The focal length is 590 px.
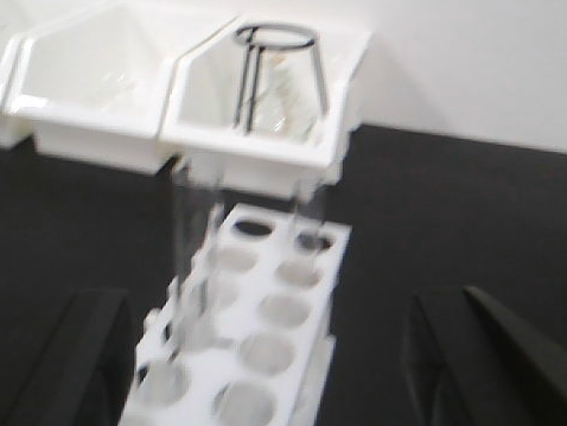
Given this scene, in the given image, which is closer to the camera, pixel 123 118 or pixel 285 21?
pixel 123 118

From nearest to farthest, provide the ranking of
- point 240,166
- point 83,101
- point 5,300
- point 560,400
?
1. point 560,400
2. point 5,300
3. point 240,166
4. point 83,101

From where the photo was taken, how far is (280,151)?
49.8 cm

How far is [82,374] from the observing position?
0.280 feet

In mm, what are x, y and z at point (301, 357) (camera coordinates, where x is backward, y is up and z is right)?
(-251, -60, 8)

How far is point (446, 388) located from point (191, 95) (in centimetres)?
49.1

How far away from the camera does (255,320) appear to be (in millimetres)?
268

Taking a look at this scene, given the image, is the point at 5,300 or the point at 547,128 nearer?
the point at 5,300

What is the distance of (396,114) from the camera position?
70.5 centimetres

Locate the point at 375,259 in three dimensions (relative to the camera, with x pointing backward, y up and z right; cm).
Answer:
(-48.0, -3.7, 7.4)

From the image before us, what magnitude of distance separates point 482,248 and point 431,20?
0.907 feet

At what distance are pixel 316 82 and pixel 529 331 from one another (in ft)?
1.776

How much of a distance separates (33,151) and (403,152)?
392 millimetres

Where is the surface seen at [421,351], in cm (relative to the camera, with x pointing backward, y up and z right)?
(-10.0, -2.3, 2.3)

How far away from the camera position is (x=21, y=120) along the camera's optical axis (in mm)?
595

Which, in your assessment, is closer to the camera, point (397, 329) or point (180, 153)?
point (397, 329)

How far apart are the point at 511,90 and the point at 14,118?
1.736 ft

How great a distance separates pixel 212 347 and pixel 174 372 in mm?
20

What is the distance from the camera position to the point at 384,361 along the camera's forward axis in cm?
38.6

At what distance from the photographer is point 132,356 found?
111mm

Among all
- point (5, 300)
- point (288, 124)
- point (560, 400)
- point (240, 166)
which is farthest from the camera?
point (288, 124)

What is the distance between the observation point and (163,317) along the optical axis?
266 millimetres

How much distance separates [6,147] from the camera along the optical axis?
1.968 feet
